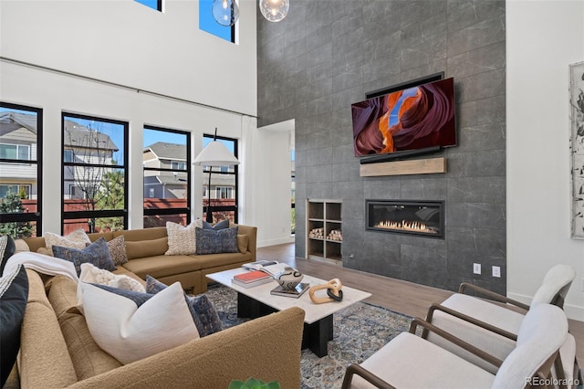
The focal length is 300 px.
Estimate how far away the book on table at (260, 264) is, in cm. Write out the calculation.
Edges: (244, 268), (277, 261)
True size: about 32.8 cm
Apparent size = sqrt((277 - 244)^2 + (268 - 261)^2) = 34 px
Distance from the camera = focal length * true size / apparent size = 300 * 32.8 / 34 = 289.4 cm
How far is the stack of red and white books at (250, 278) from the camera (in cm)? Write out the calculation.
Edges: (233, 283), (269, 274)
True size: about 30.8 cm
Apparent size = sqrt((269 - 233)^2 + (283 - 274)^2) = 37 px
Distance from the camera = focal length * true size / apparent size = 300 * 30.8 / 37 = 249.7 cm
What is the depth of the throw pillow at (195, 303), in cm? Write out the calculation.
Edges: (147, 275), (217, 332)
True size: about 36.7 cm
Apparent size = sqrt((217 - 147)^2 + (332 - 275)^2) = 90 px
Distance from the camera = focal length * true size / apparent size = 300 * 36.7 / 90 = 122.3 cm
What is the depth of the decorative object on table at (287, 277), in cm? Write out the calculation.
Edges: (297, 270), (281, 287)
True size: about 17.7 cm
Apparent size = sqrt((297 - 281)^2 + (287 - 270)^2) = 23 px
Distance from the camera = focal length * true size / apparent size = 300 * 17.7 / 23 = 230.9 cm
